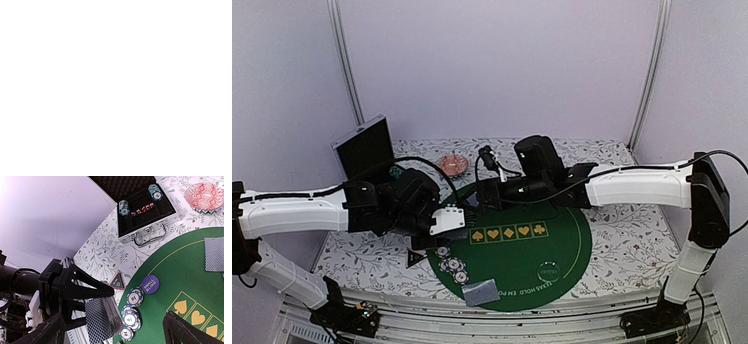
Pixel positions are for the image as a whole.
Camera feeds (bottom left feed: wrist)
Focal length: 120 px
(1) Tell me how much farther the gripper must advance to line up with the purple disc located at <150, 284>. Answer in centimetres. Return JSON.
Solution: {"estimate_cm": 16.1}
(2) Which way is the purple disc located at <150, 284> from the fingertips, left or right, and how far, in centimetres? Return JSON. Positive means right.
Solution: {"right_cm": 9.1}
